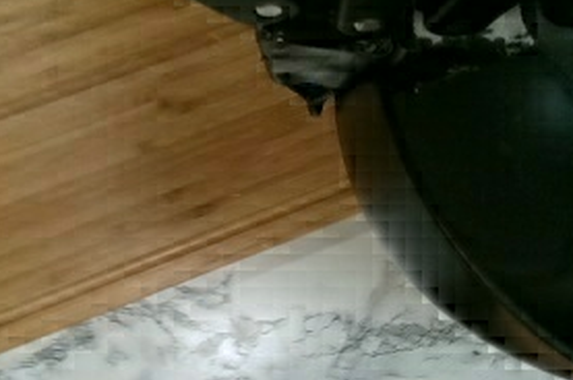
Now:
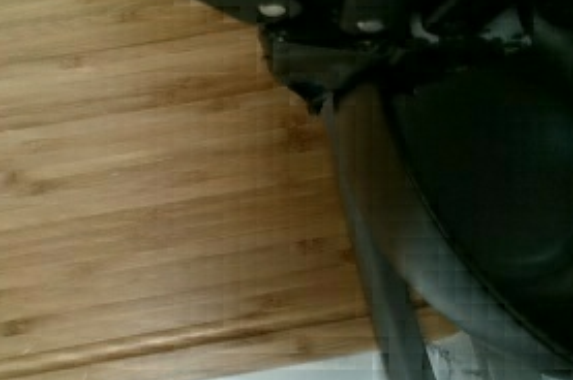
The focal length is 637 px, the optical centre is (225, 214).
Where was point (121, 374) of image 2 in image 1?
[282, 228]
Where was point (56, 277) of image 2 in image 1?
[219, 170]
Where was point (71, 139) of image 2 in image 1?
[199, 64]
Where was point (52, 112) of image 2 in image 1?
[178, 46]
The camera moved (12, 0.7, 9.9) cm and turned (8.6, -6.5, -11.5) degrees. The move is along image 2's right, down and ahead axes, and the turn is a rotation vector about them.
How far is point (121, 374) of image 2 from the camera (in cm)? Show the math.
Match in image 1: (282, 228)
Lens distortion: small
With the camera's turn undone = (282, 228) rotated by (-8.6, 6.5, 11.5) degrees = (343, 344)
Disparity in x = 343 - 121 = 222 px
Pixels from centre = 343 - 225 = 118 px
Depth = (focal length · move right - pixels from centre · move ahead) / disparity = (637 · 12 - 118 · 9.9) / 222 = (7644 - 1168.2) / 222 = 6475.8 / 222 = 29.2 cm
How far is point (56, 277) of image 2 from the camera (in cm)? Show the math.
Match in image 1: (219, 170)
Lens distortion: small
With the camera's turn undone = (219, 170) rotated by (-8.6, 6.5, 11.5) degrees = (291, 272)
Disparity in x = 291 - 56 = 235 px
Pixels from centre = 291 - 225 = 66 px
Depth = (focal length · move right - pixels from centre · move ahead) / disparity = (637 · 12 - 66 · 9.9) / 235 = (7644 - 653.4) / 235 = 6990.6 / 235 = 29.7 cm
